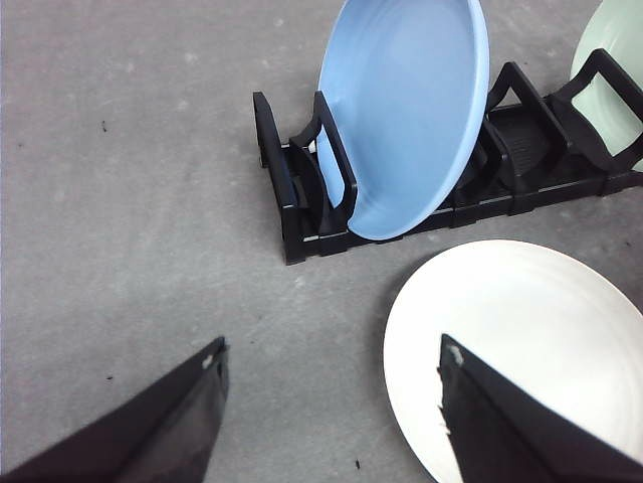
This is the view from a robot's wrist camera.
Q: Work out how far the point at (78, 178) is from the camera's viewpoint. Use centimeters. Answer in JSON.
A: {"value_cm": 41.6}
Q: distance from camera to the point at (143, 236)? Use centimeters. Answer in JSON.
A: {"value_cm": 38.7}
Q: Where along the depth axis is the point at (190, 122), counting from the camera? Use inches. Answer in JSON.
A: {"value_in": 18.1}
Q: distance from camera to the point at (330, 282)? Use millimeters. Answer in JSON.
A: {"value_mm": 374}
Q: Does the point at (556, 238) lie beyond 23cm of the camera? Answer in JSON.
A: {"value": true}
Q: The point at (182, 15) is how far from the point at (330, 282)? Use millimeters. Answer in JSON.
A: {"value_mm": 395}
